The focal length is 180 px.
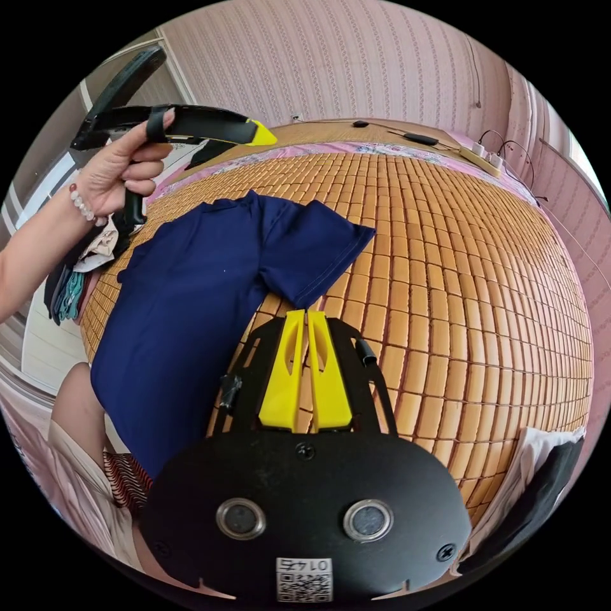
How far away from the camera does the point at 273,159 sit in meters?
0.485

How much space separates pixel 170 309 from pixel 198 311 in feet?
0.248

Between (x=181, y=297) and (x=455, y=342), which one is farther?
(x=181, y=297)

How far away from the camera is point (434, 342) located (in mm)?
155

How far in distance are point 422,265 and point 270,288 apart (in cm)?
19.8

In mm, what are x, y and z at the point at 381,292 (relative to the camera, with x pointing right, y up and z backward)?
(85, 21, -191)

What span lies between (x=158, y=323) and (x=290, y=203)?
12.28 inches

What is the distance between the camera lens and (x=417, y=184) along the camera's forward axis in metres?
0.280

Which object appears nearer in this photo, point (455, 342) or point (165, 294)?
point (455, 342)

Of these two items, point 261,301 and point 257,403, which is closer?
point 257,403

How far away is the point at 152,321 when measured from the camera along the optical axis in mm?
244

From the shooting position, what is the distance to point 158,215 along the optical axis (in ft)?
1.730

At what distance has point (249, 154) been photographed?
63.0cm

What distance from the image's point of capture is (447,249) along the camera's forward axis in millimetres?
200

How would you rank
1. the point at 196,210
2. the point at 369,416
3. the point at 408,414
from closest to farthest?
the point at 369,416, the point at 408,414, the point at 196,210

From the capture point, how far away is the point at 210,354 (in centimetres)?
19.4

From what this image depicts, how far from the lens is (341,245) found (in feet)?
0.751

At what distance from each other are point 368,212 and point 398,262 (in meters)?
0.117

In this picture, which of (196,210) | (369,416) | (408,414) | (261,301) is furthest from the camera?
(196,210)

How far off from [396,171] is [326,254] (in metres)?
0.333

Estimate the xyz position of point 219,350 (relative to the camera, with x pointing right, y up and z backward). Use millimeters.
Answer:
(-104, -47, -195)

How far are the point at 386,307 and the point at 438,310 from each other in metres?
0.062

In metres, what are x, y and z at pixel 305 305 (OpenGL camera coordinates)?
(-0.001, 0.006, -0.196)
